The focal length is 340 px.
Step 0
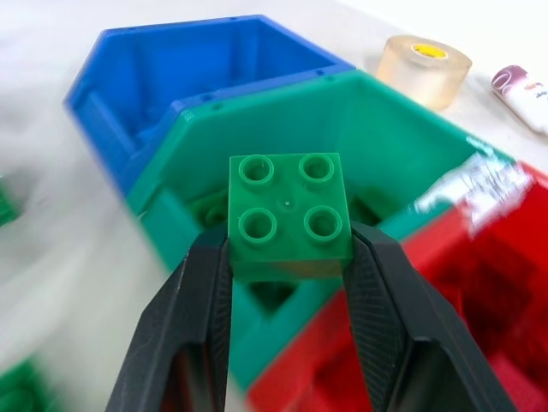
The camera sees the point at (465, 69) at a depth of 0.370 metres.
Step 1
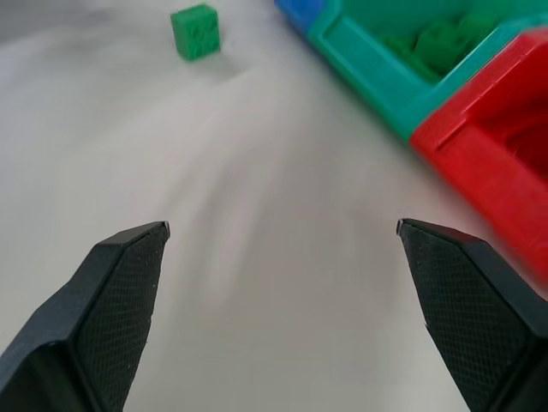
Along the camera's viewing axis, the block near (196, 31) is 0.255 metres out.
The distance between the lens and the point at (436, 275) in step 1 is 0.081 metres.
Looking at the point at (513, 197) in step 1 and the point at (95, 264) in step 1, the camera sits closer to the point at (95, 264) in step 1.
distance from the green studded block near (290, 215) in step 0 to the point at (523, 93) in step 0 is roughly 0.443 metres
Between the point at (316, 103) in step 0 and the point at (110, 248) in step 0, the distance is 0.160 metres.
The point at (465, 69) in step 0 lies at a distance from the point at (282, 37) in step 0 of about 0.224 metres.
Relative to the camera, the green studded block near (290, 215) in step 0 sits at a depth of 0.093 metres.
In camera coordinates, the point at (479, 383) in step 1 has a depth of 0.065 metres.
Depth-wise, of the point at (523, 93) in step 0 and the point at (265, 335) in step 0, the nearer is the point at (265, 335) in step 0.
